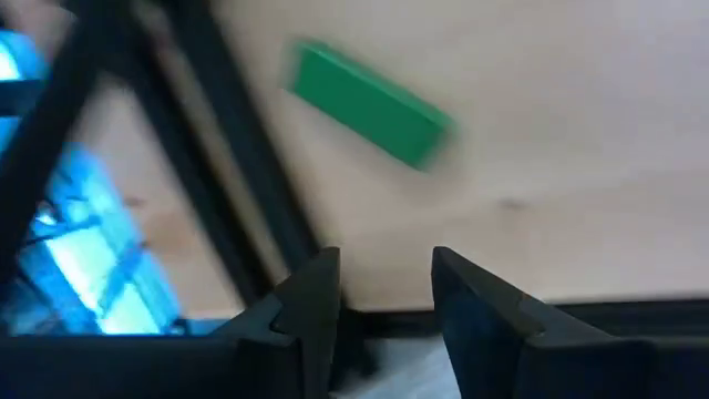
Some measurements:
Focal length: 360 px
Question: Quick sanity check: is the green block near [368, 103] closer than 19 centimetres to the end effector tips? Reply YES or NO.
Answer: YES

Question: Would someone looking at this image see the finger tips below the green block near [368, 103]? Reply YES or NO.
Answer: YES

